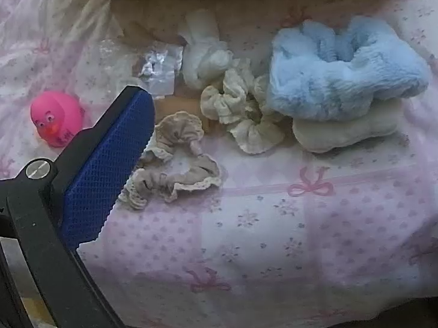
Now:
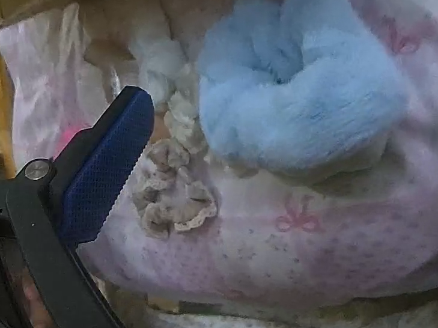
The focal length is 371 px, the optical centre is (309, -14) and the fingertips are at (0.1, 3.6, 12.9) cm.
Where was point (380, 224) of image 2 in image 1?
[383, 191]
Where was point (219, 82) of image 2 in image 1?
[295, 55]
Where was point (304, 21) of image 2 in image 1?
[368, 30]
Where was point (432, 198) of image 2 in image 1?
[426, 170]
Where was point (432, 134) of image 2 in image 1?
[426, 128]
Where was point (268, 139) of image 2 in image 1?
[331, 93]
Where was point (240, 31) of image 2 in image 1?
[309, 34]
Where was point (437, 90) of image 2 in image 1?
[431, 100]
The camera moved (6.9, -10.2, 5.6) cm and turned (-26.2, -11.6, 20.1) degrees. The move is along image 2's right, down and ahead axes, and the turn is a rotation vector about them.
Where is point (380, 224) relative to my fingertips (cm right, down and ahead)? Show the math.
Same point in image 1: (383, 191)
Lens distortion: large, but it has little effect on this depth
Corrected for the turn = (383, 191) rotated by (26.2, 11.6, -20.1) degrees = (488, -34)
Shift in y = -34 - 224 = -258 px
Pixels from centre = -34 - (-14) = -20 px
Depth = (focal length * move down - pixels from centre * move ahead) / shift = (371 * (-10.2) - (-20) * 5.6) / (-258) = (-3784.2 - (-112)) / (-258) = -3672.2 / (-258) = 14.2 cm
Right of the camera: about 3.3 cm
Down from the camera: about 10.9 cm
Offset = (right, down, depth) - fingertips = (3.3, 10.9, 14.2) - (0.1, 3.6, 12.9) = (3.2, 7.3, 1.3) cm
Is that point where the fingertips would close? no
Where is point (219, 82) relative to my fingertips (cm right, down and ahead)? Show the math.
Same point in image 1: (295, 55)
Lens distortion: small
Corrected for the turn = (295, 55) rotated by (26.2, 11.6, -20.1) degrees = (366, -128)
Shift in y = -128 - 82 = -210 px
Pixels from centre = -128 - (-14) = -114 px
Depth = (focal length * move down - pixels from centre * move ahead) / shift = (371 * (-10.2) - (-114) * 5.6) / (-210) = (-3784.2 - (-638.4)) / (-210) = -3145.8 / (-210) = 15.0 cm
Right of the camera: about -3.8 cm
Down from the camera: about 4.1 cm
Offset = (right, down, depth) - fingertips = (-3.8, 4.1, 15.0) - (0.1, 3.6, 12.9) = (-3.9, 0.5, 2.1) cm
Is that point where the fingertips would close? no
